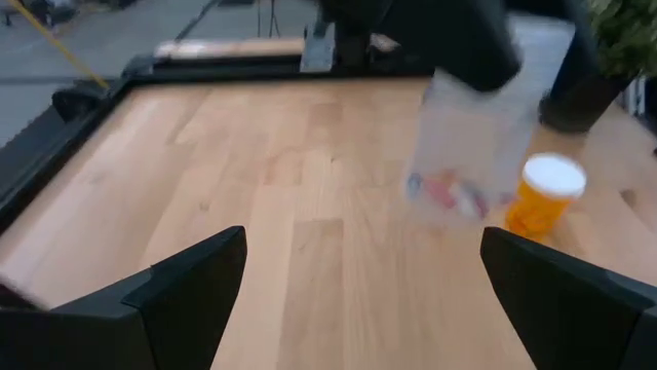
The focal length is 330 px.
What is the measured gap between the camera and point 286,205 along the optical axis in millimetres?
346

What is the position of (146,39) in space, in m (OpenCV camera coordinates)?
(-1.597, -1.284, 2.844)

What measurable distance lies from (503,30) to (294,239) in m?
0.265

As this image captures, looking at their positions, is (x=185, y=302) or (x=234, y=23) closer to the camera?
(x=185, y=302)

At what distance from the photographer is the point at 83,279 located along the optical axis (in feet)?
0.960

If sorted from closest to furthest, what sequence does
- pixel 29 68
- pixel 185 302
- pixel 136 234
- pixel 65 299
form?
1. pixel 185 302
2. pixel 65 299
3. pixel 136 234
4. pixel 29 68

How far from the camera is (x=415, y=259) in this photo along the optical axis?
29.3cm

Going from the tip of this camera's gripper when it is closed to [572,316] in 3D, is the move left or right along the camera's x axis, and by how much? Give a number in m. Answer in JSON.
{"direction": "right", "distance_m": 0.041}

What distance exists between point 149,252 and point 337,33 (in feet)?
1.341

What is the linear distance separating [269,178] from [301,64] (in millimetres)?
247

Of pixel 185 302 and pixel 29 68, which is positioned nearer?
pixel 185 302

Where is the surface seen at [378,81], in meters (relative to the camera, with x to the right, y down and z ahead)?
(0.074, -0.168, 0.523)

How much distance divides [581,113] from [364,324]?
0.351m

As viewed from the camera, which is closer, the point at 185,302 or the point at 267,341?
the point at 185,302

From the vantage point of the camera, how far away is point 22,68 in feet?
8.582

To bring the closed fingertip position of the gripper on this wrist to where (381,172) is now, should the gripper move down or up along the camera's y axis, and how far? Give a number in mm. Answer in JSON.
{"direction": "up", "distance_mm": 37}

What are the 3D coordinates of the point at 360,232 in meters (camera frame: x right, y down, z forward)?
(0.028, 0.042, 0.316)

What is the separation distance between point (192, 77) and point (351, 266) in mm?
423

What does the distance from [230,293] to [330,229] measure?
22.6 centimetres

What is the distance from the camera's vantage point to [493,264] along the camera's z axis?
0.324 feet

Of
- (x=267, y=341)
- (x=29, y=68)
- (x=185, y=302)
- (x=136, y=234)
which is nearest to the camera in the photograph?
(x=185, y=302)

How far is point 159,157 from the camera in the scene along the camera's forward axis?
16.13 inches

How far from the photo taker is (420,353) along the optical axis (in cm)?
23.8

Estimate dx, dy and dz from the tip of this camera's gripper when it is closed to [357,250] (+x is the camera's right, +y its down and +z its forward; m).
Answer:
(0.014, 0.037, 0.193)

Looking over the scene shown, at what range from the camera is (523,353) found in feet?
0.767

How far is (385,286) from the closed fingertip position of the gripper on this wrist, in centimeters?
18.1

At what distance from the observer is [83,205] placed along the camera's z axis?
357mm
